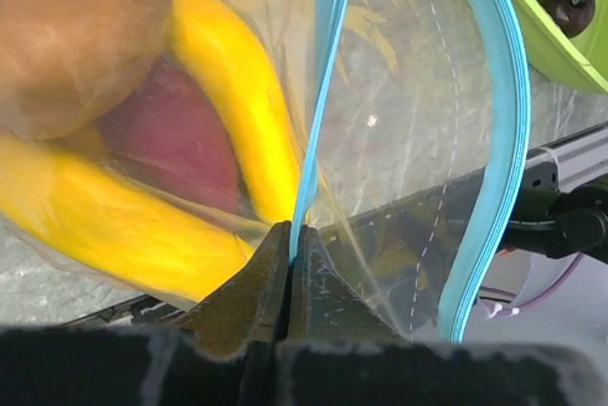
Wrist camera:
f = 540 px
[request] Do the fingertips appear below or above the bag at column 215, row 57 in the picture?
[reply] The fingertips appear below the bag at column 215, row 57 in the picture.
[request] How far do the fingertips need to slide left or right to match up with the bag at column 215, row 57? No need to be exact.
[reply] To line the gripper up with the bag at column 215, row 57, it needs to move 4 centimetres left.
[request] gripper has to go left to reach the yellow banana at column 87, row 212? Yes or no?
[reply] Yes
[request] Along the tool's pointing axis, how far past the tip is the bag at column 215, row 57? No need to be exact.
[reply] Along the tool axis, the bag at column 215, row 57 sits beyond the tool tip by 10 centimetres.
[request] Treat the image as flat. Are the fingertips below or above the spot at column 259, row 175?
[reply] The fingertips appear below the spot at column 259, row 175 in the image.
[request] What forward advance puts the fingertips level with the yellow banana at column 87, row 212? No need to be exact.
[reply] For the fingertips to be even with the yellow banana at column 87, row 212, the arm must advance 4 centimetres.
